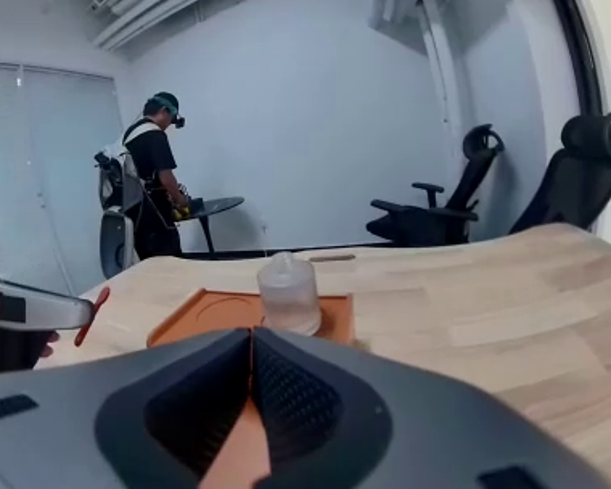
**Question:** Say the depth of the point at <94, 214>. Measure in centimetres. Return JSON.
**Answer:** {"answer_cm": 173.4}

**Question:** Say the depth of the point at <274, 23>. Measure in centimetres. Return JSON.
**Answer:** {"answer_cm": 162.2}

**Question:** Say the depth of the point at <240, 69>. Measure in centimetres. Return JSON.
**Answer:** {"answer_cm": 181.7}

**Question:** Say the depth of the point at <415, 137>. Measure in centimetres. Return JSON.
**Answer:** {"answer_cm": 184.9}

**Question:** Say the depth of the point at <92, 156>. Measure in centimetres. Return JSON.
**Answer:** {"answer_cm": 164.7}

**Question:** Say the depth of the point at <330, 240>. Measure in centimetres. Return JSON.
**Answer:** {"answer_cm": 231.8}

